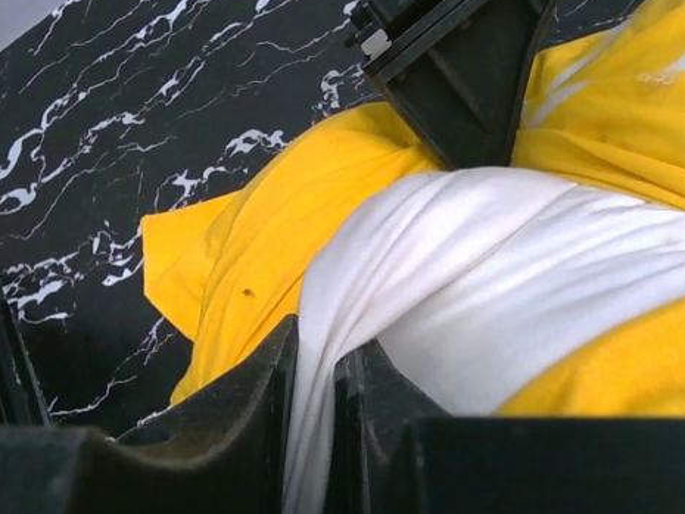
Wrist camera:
Prompt: Could you estimate how far the spot at (528, 277) is from the camera? (Unit: centimeters) Return JSON.
Response: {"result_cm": 16.0}

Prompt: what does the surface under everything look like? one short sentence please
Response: it's a black marble-look surface with white veins.

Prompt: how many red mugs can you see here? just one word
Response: zero

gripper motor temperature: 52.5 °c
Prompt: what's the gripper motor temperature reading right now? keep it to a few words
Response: 52.5 °c

Prompt: How distant is the spot at (528, 277) from point (669, 226)? (Unit: centimeters) Return JSON.
Response: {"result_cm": 4.7}

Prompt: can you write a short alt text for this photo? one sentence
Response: a close-up of black gripper jaws at a bunched yellow and white cloth.

Prompt: Range to point (71, 307)? (Unit: centimeters) Return JSON.
Response: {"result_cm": 39.5}

